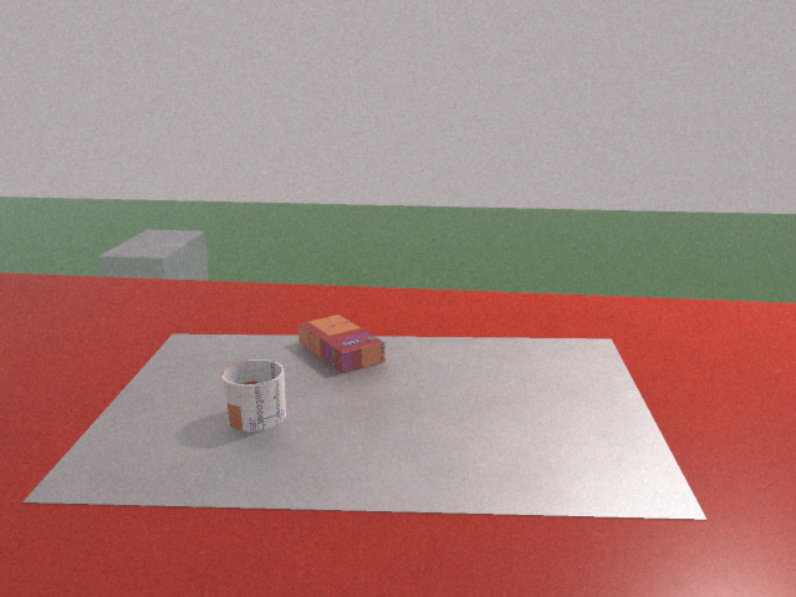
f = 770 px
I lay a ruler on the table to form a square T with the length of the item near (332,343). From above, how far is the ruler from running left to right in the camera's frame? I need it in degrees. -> 33 deg
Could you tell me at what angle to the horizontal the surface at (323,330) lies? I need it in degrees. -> 0 deg
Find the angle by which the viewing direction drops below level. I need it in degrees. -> 19 deg
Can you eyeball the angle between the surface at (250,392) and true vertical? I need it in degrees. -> 0 deg
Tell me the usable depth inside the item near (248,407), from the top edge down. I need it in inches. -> 1.3 inches
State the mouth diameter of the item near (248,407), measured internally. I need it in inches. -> 1.6 inches
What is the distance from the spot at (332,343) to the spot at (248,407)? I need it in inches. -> 4.8 inches
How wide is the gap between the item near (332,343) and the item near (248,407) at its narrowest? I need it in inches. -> 2.8 inches
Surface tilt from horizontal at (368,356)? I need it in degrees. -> 90 deg
